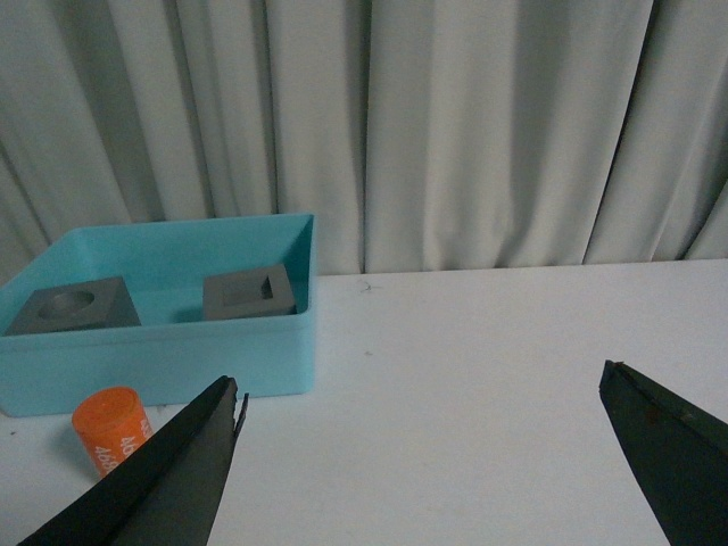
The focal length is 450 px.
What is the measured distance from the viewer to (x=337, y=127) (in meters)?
0.542

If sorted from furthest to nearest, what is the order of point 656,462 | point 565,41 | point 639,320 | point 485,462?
point 639,320 → point 565,41 → point 485,462 → point 656,462

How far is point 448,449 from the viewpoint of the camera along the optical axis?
399 mm

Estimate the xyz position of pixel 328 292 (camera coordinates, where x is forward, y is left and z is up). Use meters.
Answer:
(0.617, 0.049, -0.020)

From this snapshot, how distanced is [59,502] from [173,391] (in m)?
0.120

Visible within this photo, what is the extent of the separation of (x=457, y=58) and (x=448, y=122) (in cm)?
7.0

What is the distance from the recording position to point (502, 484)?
36.9 centimetres

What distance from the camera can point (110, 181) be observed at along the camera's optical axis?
0.572 m

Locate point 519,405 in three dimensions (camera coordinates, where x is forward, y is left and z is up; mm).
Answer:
(441, -151, -124)

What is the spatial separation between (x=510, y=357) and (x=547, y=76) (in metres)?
0.327

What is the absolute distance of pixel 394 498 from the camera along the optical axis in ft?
1.184

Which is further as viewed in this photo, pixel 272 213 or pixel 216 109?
pixel 272 213

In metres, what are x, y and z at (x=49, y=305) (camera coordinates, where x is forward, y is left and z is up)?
(0.463, 0.325, -0.028)

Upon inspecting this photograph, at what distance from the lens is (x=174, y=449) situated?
0.076 m

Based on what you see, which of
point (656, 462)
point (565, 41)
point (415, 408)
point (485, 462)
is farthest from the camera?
point (565, 41)

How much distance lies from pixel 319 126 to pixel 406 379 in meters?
0.309

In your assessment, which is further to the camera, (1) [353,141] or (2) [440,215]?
(2) [440,215]

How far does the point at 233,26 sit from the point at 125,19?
0.356ft

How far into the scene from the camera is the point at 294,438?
1.357 feet

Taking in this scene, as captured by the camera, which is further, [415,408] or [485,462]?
[415,408]

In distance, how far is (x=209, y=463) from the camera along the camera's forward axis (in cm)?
8.5

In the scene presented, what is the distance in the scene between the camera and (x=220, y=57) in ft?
1.585

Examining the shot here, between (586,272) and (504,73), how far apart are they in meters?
0.306
